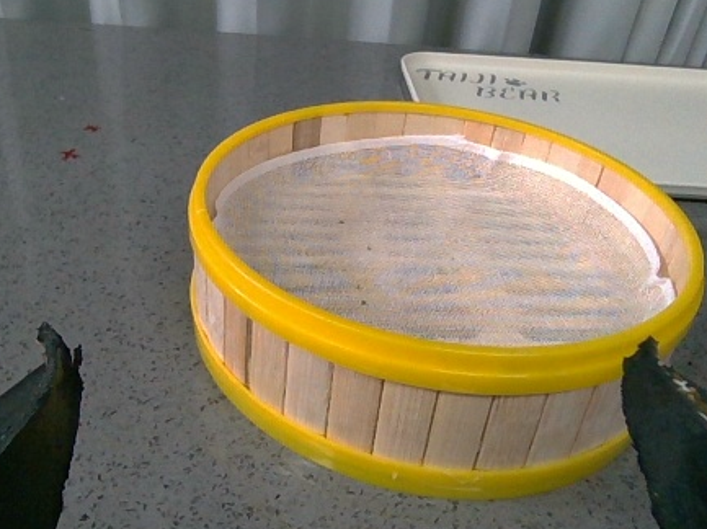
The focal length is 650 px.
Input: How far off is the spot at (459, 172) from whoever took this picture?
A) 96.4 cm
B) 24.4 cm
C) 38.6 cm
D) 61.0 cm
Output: C
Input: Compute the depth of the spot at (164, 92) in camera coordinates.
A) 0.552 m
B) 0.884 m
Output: A
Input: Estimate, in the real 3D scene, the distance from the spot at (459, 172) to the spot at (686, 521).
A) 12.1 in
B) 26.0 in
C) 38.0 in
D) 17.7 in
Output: A
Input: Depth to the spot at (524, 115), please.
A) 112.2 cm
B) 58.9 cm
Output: B
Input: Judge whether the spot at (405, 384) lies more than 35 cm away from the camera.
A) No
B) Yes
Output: A
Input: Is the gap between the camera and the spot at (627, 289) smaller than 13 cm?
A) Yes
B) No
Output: B
